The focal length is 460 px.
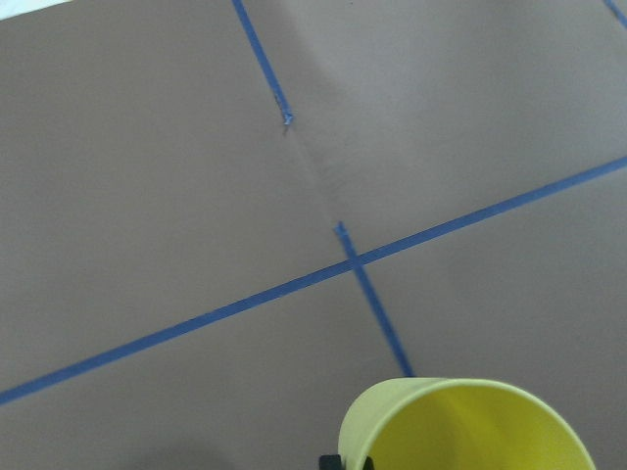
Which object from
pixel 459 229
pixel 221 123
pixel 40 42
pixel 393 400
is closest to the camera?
pixel 393 400

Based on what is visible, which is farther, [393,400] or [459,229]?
[459,229]

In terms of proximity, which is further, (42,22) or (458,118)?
(42,22)

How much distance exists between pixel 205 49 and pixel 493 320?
0.39 m

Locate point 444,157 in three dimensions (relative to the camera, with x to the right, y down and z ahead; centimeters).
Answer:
(12.6, -7.8, 44.2)

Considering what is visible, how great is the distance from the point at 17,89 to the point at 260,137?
258mm

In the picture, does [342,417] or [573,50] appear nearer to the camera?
[342,417]

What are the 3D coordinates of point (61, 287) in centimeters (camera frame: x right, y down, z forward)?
(-21.8, 4.3, 39.2)

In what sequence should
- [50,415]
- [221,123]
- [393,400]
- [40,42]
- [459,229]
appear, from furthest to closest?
1. [40,42]
2. [221,123]
3. [459,229]
4. [50,415]
5. [393,400]

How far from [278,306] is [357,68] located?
265mm

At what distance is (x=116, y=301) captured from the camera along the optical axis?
38.8 centimetres

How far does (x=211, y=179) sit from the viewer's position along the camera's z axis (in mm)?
431

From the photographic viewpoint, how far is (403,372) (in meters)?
0.37

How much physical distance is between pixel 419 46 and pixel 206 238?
0.30 metres

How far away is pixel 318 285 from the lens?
0.40 m

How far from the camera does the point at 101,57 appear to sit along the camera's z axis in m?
0.48

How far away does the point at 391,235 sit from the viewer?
1.352 ft

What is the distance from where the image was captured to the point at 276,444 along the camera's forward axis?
0.35 m

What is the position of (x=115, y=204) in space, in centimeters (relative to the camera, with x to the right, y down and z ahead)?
(-18.3, -3.1, 42.0)

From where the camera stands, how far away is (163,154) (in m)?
0.44

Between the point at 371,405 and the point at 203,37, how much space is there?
435 millimetres

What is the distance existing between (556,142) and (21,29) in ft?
1.89

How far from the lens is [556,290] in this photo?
0.40m
